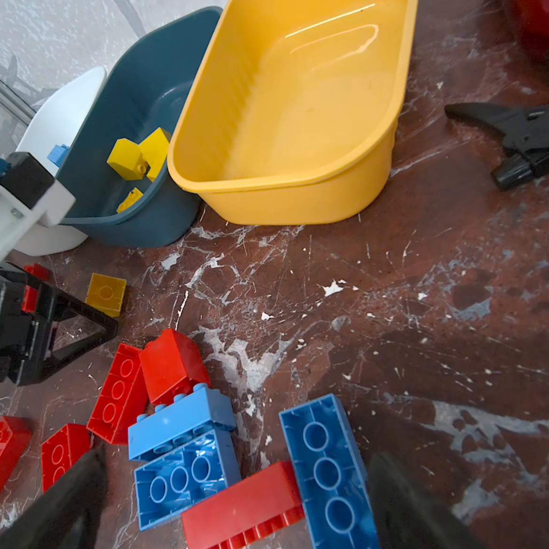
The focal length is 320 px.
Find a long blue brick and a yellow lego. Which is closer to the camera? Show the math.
Long blue brick: pixel (198, 413), depth ≈ 19.1 cm
Yellow lego: pixel (126, 159), depth ≈ 36.3 cm
Compare the depths: 19.1 < 36.3
Closer to the camera: long blue brick
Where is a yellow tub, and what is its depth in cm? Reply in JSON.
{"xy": [283, 140], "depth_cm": 28.5}
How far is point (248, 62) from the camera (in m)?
0.321
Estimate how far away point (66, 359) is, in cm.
25.1
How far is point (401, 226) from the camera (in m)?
0.207
